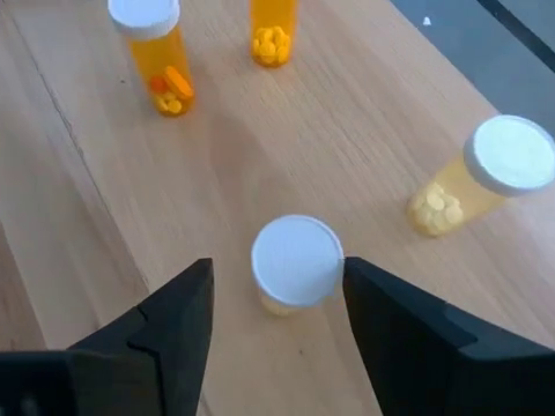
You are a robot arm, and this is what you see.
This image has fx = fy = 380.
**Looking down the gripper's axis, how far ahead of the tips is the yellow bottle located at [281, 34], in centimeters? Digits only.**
11.3

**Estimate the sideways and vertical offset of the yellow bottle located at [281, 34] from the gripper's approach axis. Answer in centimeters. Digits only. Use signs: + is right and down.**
0.6, -7.2

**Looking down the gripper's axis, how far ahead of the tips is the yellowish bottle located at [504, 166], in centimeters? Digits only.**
1.7

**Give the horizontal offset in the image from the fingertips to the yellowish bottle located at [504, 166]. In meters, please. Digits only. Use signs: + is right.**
0.069

